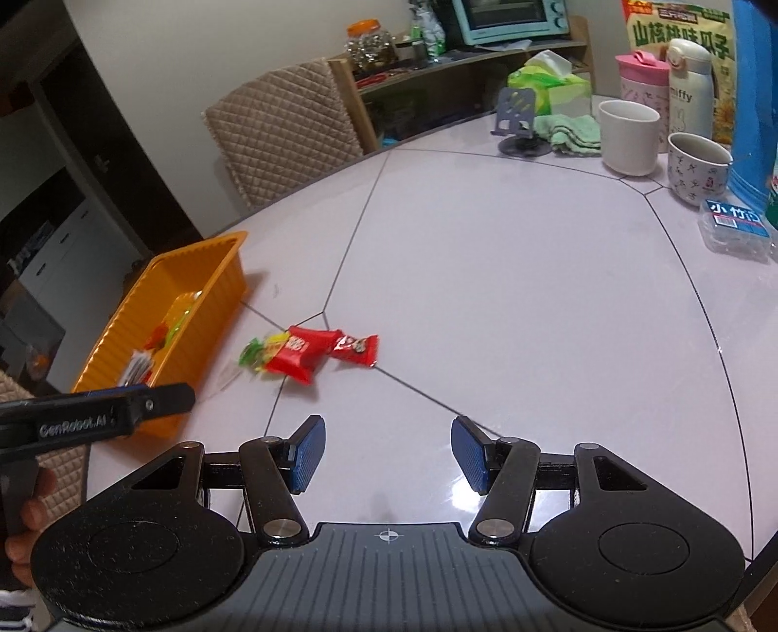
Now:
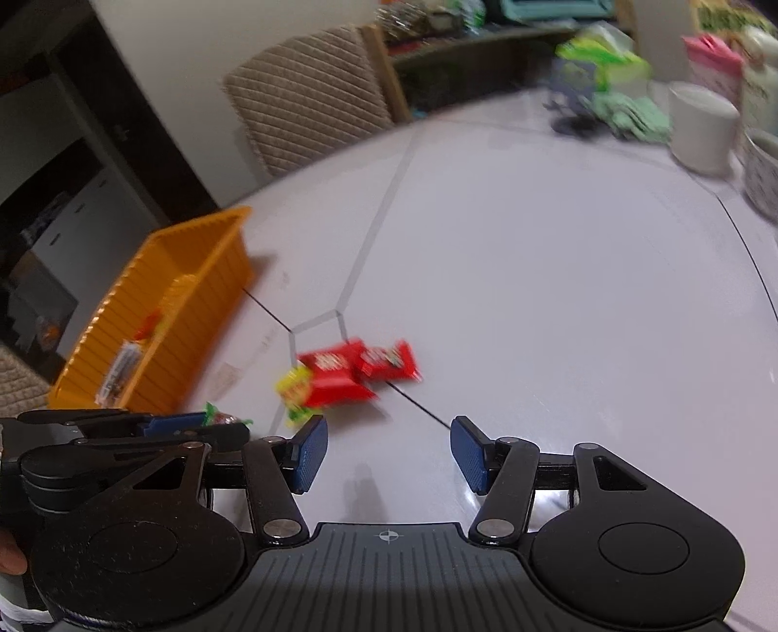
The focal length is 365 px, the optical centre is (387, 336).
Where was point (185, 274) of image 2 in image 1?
[185, 292]
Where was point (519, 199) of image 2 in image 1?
[468, 214]
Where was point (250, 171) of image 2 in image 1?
[229, 201]
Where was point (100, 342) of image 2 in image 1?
[111, 352]
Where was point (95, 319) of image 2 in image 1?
[106, 332]
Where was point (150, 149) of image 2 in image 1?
[130, 181]
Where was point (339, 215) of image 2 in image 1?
[319, 237]
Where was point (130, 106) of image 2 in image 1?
[109, 137]
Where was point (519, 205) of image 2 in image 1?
[468, 219]
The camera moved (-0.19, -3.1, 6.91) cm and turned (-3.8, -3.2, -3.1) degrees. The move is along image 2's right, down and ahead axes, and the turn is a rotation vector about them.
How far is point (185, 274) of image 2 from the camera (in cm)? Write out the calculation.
In image 1: (185, 292)
Lens distortion: too large to triangulate
Estimated depth ≈ 43.5 cm
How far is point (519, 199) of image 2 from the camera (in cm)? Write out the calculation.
In image 1: (468, 214)
Lens distortion: too large to triangulate
Estimated depth ≈ 31.3 cm
